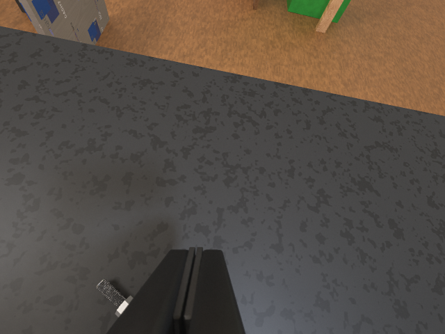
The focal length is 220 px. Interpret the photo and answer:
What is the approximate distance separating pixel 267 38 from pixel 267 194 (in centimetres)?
183.1

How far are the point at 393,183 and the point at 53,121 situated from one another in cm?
28.5

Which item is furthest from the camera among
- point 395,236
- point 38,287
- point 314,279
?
point 395,236

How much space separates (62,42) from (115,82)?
69mm

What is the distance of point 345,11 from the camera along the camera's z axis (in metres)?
2.058

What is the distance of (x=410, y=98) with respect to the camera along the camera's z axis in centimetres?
164.0

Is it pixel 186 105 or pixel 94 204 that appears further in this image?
pixel 186 105

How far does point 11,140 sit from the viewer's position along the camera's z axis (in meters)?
0.159

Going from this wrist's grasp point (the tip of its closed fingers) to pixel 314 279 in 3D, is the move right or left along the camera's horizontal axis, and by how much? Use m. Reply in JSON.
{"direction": "right", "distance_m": 0.071}

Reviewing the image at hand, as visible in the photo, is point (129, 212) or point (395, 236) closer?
point (129, 212)

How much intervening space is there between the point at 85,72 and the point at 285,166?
19.1cm

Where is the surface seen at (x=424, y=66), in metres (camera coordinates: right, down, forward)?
(1.679, -0.835, 1.863)

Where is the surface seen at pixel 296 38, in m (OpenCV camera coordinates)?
(0.571, -0.998, 1.743)

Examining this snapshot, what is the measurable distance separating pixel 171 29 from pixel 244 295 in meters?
1.786

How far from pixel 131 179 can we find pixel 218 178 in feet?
0.209

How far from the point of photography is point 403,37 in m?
2.019

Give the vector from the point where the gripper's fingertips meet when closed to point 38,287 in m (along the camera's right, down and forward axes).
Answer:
(-0.093, 0.032, 0.043)

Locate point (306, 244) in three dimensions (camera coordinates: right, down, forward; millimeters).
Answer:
(60, 55, 160)

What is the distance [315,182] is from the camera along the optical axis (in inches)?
7.26

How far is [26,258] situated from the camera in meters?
0.130

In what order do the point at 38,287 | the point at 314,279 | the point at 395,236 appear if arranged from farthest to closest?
the point at 395,236
the point at 314,279
the point at 38,287

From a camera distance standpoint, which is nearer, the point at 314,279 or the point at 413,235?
the point at 314,279

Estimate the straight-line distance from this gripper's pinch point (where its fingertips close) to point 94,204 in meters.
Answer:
0.102

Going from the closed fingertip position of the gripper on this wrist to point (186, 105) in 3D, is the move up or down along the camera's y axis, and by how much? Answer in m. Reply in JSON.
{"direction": "up", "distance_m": 0.090}

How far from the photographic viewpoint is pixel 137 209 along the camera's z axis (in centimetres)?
15.2

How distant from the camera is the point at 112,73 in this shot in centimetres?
20.1

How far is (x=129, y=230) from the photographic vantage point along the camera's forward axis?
5.72 inches
